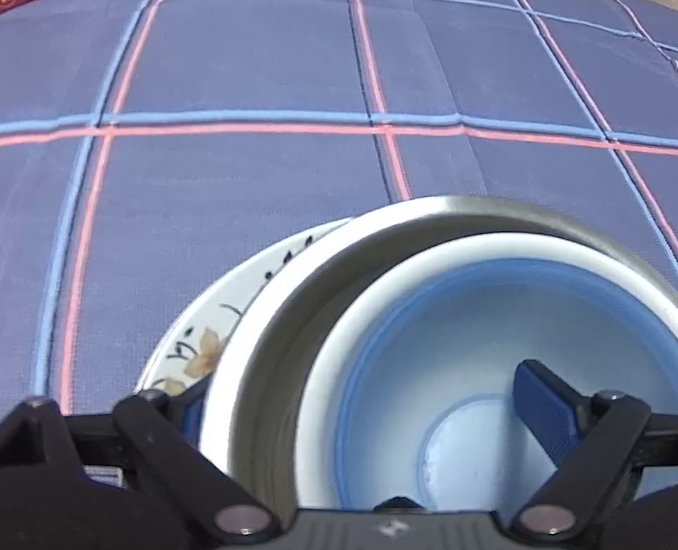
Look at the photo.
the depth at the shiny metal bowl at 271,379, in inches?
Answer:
5 in from the camera.
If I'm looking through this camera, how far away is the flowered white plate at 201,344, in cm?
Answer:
It's 15 cm away.
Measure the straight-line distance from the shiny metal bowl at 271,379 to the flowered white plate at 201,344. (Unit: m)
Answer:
Approximately 0.05 m.
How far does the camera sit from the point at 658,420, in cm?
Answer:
It's about 9 cm away.
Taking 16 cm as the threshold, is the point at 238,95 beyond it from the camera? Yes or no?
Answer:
yes
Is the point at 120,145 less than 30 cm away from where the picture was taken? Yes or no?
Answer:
yes
